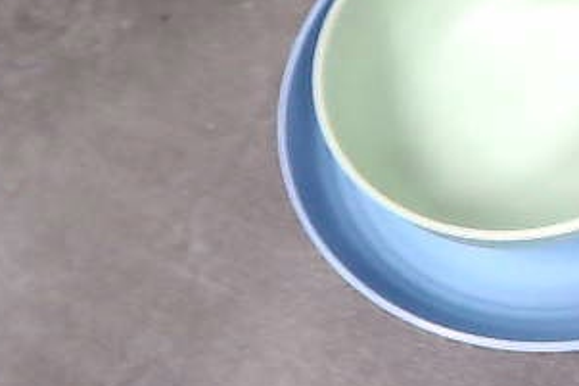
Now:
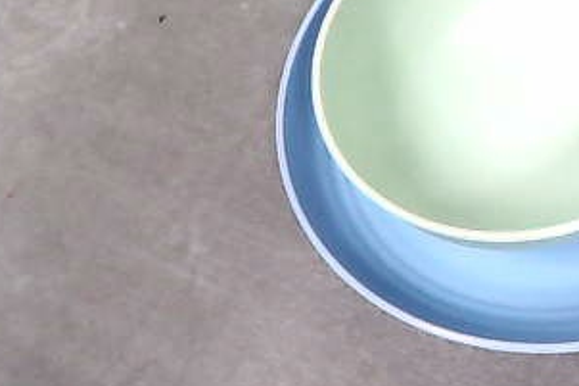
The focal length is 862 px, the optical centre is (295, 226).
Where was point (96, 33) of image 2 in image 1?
[99, 32]
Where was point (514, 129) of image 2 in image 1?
[516, 128]
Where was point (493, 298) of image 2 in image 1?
[494, 297]
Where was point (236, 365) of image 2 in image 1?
[237, 364]
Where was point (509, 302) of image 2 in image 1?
[509, 301]
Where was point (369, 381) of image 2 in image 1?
[369, 380]
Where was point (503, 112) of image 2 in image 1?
[504, 111]
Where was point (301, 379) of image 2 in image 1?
[302, 377]
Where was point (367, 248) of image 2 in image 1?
[368, 247]
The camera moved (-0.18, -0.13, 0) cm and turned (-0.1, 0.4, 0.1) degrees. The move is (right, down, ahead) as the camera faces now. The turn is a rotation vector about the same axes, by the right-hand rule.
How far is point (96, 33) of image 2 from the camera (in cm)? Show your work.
In image 1: (99, 32)
Lens distortion: small
With the camera's turn undone = (99, 32) rotated by (0.1, -0.4, -0.1) degrees = (92, 30)
Disparity in x = 92 − 96 = -4 px, too small to triangulate
Depth by eye ≈ 42.4 cm
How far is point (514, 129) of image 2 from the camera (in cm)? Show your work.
In image 1: (516, 128)
Lens distortion: small
With the camera's turn undone = (516, 128) rotated by (0.1, -0.4, -0.1) degrees = (509, 126)
Disparity in x = 509 − 514 = -5 px, too small to triangulate
Depth by eye ≈ 33.9 cm
